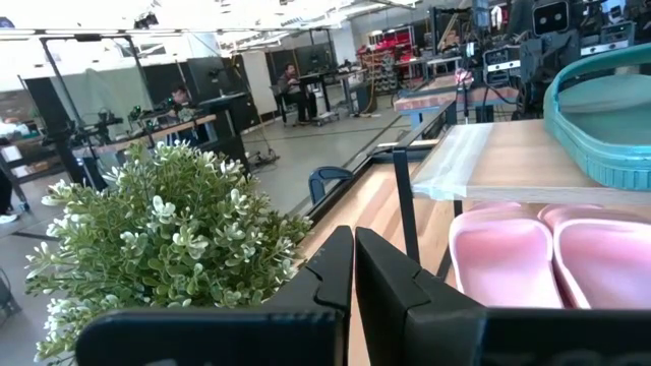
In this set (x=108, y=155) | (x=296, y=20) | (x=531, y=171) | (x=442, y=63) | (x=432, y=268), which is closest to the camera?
(x=531, y=171)

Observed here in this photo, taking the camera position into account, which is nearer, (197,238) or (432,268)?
(197,238)

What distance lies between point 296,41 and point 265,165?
6.618ft

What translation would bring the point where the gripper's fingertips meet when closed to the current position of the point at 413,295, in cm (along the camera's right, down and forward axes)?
(0.6, 0.2, -4.7)

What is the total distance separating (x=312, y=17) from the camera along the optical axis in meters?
4.856

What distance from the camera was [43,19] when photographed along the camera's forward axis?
3.575m

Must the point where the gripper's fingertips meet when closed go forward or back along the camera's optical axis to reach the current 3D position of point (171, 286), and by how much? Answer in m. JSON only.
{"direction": "forward", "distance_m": 0.092}

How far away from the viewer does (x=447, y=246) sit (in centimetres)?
43.4

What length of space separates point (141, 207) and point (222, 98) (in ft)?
13.688

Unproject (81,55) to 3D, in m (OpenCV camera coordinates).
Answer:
(-2.482, -1.320, 3.287)

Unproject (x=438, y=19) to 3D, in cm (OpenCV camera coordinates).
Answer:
(100.5, -150.7, 296.2)

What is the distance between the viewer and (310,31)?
490.8 cm

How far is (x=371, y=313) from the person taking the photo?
0.265 ft

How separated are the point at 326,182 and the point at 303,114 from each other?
16.079 feet

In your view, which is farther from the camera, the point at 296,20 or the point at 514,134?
the point at 296,20

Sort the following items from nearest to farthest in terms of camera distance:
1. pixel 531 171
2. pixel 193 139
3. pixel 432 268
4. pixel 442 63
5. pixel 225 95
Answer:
pixel 531 171 < pixel 432 268 < pixel 442 63 < pixel 193 139 < pixel 225 95

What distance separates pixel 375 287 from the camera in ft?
0.254

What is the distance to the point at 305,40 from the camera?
492.5cm

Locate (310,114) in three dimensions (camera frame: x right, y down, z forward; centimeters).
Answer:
(-28.5, -119.4, 548.6)

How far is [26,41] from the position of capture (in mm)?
3398

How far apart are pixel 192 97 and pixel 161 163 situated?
4.099 m

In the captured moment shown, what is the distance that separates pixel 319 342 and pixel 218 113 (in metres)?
4.276

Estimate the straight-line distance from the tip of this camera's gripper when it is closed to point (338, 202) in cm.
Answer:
53.1

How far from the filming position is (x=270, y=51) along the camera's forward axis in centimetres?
487.0

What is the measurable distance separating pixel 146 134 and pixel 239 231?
339.4 centimetres

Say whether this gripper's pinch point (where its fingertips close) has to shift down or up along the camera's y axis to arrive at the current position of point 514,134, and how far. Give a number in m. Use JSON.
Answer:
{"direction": "up", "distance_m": 0.072}
